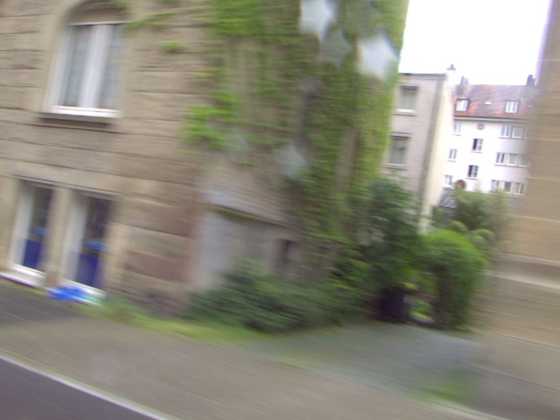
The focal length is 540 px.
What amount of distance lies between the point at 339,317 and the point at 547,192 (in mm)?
7926

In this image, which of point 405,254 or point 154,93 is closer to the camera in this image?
point 154,93

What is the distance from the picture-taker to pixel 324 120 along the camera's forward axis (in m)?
12.1

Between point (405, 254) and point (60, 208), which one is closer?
point (60, 208)

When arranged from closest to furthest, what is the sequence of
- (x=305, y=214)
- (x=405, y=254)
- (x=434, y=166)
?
(x=305, y=214) → (x=405, y=254) → (x=434, y=166)

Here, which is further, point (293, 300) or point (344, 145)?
point (344, 145)

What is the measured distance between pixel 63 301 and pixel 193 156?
2.92 metres

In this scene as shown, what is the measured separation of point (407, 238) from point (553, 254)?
11283mm

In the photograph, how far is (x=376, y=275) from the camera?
17113mm

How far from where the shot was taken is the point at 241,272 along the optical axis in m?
9.10

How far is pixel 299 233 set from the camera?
11623 mm

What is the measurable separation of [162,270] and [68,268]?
2.09 metres

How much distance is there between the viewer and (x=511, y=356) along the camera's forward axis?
5766 mm

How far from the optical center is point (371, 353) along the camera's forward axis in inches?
391

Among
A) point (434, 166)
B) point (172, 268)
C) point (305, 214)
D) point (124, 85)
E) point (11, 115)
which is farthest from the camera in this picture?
point (434, 166)

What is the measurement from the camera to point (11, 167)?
879 centimetres

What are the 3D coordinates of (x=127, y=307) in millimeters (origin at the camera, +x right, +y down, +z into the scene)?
(-2140, 1312, 7380)

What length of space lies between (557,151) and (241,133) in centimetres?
446

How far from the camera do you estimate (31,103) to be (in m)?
8.74

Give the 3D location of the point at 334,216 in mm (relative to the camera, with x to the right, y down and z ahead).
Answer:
(1316, 174, 14004)

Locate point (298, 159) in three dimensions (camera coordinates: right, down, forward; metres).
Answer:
(0.35, -1.03, 11.69)

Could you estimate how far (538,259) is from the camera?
5.82 meters

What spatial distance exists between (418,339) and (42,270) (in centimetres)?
1053
